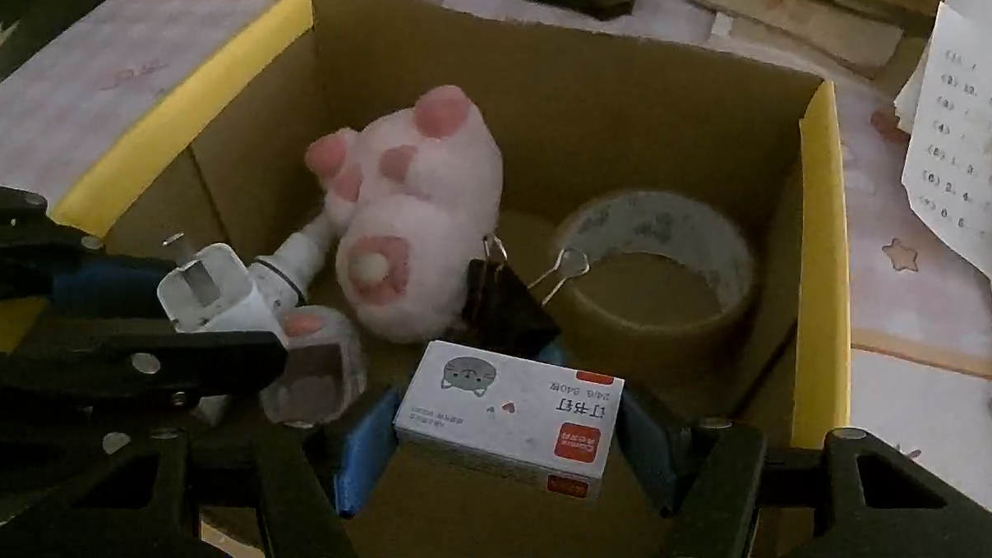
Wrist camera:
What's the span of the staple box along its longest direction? Approx. 4.9 centimetres
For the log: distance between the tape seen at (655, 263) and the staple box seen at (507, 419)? Approx. 17.2 centimetres
